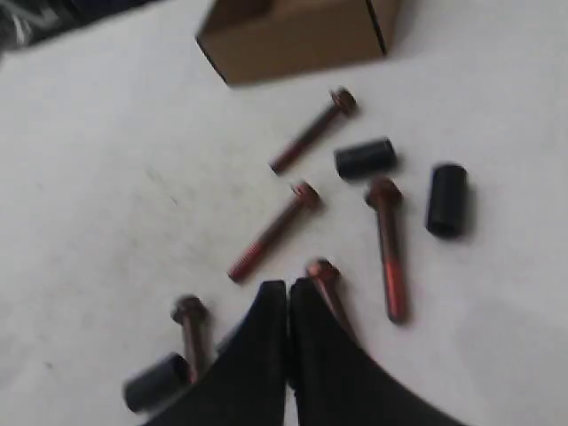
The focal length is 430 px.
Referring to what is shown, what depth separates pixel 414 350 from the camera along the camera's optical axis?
190mm

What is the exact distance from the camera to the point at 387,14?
311mm

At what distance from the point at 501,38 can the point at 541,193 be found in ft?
0.390

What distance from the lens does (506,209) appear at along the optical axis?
214 millimetres

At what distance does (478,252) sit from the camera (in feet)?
0.675

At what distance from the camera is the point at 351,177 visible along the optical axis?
25.0cm

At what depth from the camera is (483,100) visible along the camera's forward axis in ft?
0.840

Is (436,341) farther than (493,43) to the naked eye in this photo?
No

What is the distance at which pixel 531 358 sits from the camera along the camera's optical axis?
175mm

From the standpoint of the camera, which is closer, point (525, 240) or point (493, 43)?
point (525, 240)

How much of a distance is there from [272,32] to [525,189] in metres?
0.200

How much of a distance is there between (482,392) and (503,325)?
2.9cm

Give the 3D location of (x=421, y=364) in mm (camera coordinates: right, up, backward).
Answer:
(57, -72, -186)

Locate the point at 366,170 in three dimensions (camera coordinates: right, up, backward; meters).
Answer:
(0.045, 0.013, -0.247)

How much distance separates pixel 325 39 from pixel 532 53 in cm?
13.2

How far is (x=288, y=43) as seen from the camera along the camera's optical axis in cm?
31.9
